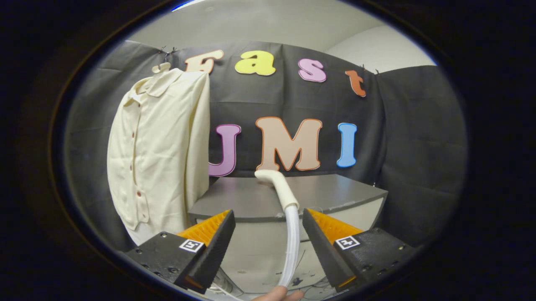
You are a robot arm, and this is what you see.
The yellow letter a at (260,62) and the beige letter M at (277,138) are 52.3 centimeters apart.
